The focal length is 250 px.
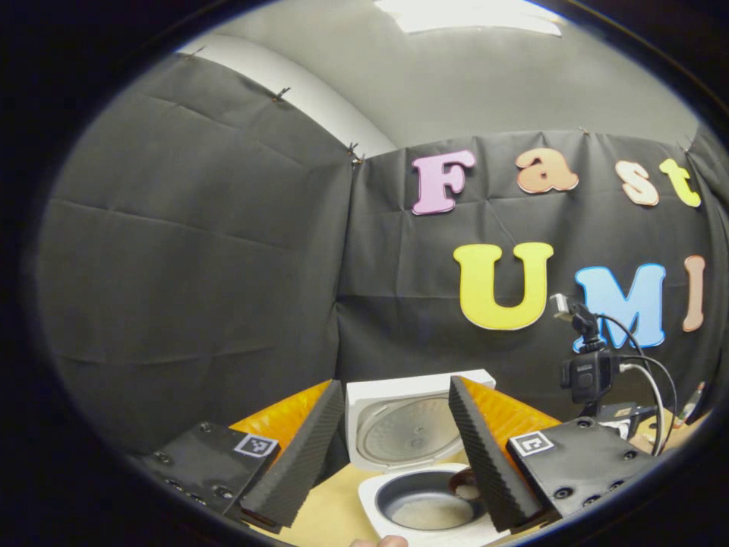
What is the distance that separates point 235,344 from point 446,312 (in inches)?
28.44

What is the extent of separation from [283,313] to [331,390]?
0.737 metres

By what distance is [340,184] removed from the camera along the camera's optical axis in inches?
45.38

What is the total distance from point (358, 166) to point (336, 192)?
0.293 m

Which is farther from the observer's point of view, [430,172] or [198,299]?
[430,172]

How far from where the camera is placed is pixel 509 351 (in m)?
0.664

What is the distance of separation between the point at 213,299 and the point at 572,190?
4.230 feet

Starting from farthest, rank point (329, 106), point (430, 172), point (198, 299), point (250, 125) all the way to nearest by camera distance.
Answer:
point (329, 106), point (430, 172), point (250, 125), point (198, 299)

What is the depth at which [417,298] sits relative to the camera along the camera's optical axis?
35.35 inches

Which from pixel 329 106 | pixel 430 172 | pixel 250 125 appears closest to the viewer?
pixel 250 125

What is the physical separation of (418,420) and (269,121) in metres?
1.179

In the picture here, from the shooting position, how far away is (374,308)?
0.976 meters

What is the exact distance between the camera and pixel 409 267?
94.9 centimetres

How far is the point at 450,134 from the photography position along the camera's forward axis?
2.217 m

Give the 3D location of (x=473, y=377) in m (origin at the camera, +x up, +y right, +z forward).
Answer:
(-0.199, 0.177, 0.340)

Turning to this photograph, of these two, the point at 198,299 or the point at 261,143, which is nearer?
the point at 198,299

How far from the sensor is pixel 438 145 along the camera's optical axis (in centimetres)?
103.2

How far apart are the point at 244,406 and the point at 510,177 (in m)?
1.375

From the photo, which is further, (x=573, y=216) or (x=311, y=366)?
(x=311, y=366)

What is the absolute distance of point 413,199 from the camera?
102.5 cm

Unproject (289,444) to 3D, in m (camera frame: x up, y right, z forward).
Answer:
(-0.079, -0.034, 0.073)

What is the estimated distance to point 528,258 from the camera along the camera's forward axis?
689 mm

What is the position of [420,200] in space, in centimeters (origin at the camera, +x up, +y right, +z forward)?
(36.8, 23.9, 100.3)
